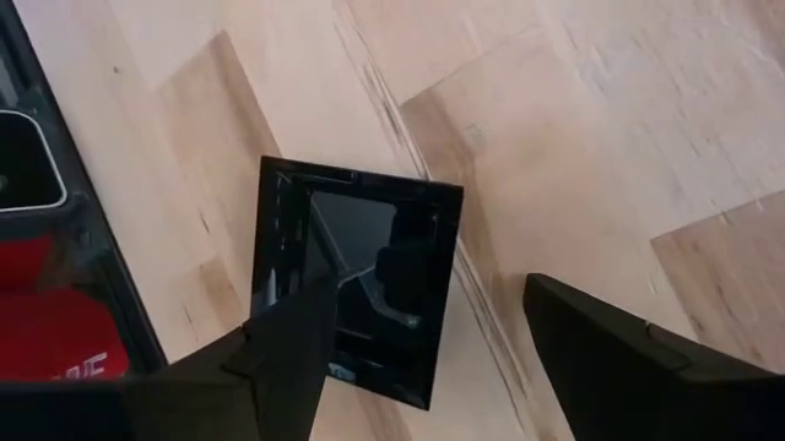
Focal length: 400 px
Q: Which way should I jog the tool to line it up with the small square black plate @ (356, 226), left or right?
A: left
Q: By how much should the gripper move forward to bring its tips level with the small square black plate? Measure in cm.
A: approx. 1.5 cm
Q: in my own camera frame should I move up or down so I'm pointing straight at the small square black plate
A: up
